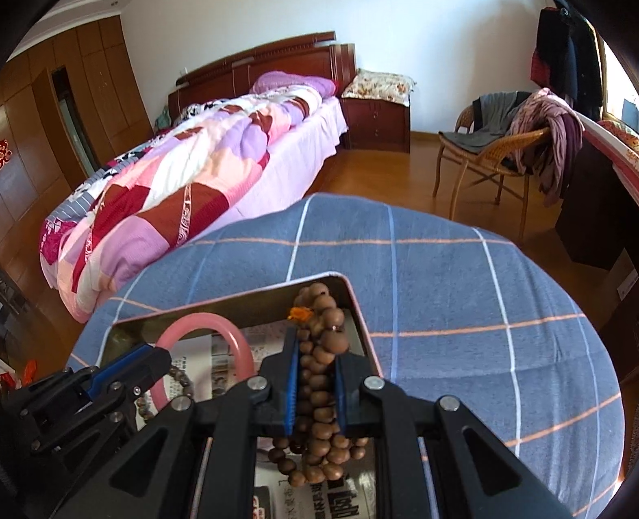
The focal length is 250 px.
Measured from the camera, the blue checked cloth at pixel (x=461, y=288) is 177 mm away.
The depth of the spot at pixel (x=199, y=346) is 176 mm.
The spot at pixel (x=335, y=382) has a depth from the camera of 88 mm.
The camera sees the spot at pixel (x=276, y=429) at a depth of 62 mm.
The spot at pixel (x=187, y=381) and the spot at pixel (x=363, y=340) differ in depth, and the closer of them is the spot at pixel (x=363, y=340).
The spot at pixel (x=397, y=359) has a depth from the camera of 153 mm.
